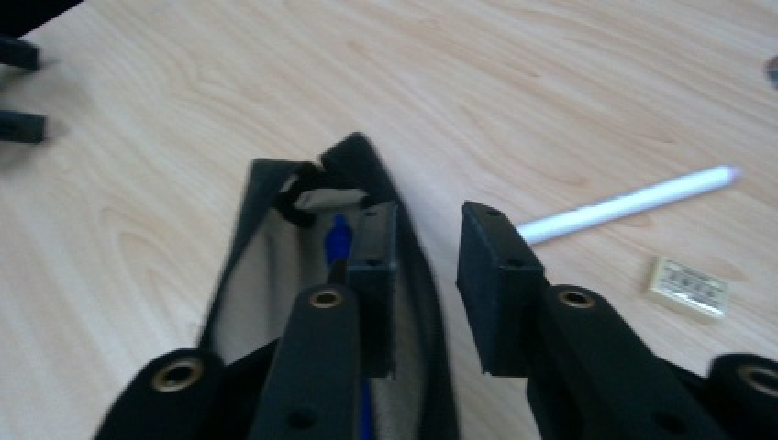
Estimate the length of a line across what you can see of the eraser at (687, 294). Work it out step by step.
True size ≈ 2.2 cm
Endpoints: (681, 310), (697, 271)
Size in pixels = √((697 − 681)² + (310 − 271)²) = 42 px
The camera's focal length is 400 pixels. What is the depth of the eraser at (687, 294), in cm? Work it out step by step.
Depth = focal length × true size / size in pixels = 400 × 2.2 / 42 = 21.0 cm
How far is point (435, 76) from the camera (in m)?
0.301
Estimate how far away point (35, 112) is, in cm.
33.2
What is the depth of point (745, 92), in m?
0.266
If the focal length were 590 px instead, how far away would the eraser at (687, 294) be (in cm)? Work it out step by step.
Depth = focal length × true size / size in pixels = 590 × 2.2 / 42 = 30.9 cm
